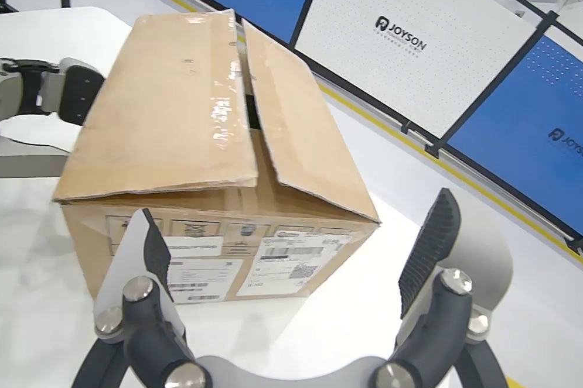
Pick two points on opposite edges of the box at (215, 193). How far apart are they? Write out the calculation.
Real size ≈ 34.6 cm
Edges: (204, 14), (222, 299)
Apparent size = √((222 − 204)² + (299 − 14)²) = 286 px
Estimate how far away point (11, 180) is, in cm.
31.6
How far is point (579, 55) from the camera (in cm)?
167.0
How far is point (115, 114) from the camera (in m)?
0.214
